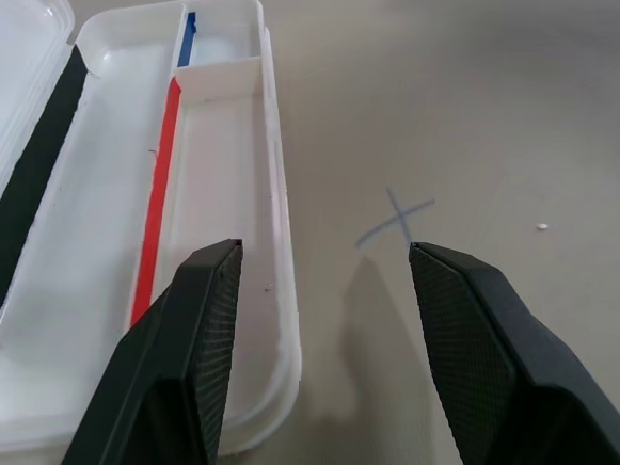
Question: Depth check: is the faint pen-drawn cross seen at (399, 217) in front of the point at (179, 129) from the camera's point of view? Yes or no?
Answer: yes

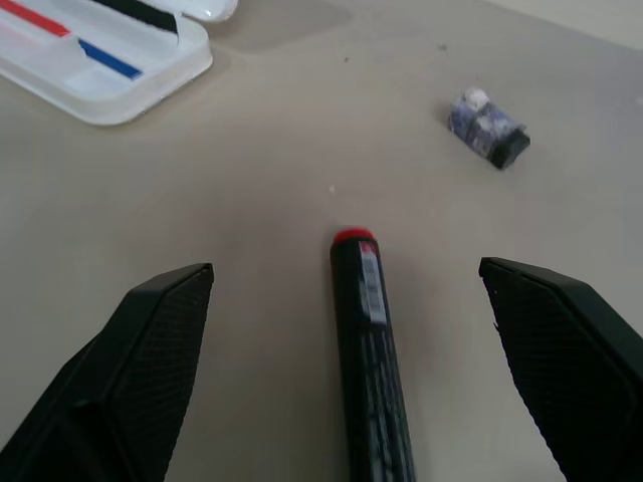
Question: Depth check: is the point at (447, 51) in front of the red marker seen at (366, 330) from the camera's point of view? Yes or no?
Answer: no

